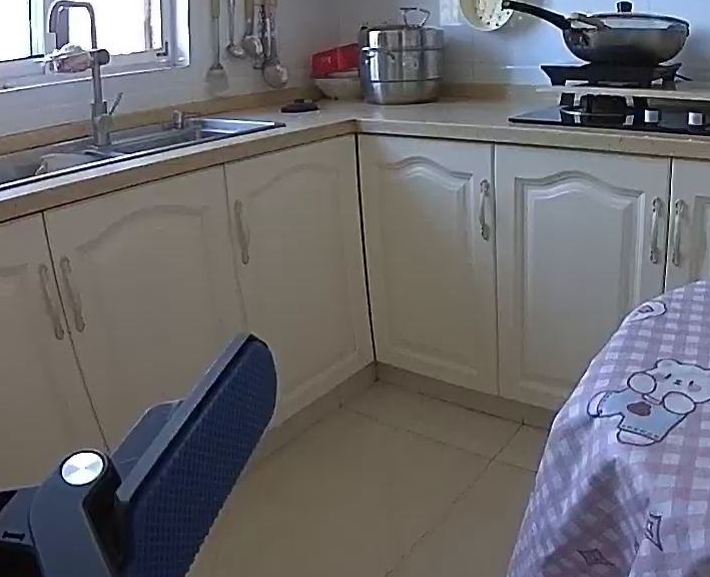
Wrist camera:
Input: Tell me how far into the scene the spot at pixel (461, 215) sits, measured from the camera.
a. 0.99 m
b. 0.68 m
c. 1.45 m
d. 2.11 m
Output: c
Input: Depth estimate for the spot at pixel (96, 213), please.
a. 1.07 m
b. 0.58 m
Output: a
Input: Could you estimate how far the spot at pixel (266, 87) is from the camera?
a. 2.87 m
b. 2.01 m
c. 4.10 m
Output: b
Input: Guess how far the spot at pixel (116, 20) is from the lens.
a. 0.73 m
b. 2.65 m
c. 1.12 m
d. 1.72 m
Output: d
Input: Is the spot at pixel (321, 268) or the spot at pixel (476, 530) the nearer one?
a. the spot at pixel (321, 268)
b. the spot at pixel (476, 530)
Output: b
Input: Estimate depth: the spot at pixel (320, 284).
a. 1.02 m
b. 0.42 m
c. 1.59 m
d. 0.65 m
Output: c
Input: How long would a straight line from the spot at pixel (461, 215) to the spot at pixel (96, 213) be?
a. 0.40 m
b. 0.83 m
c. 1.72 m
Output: b
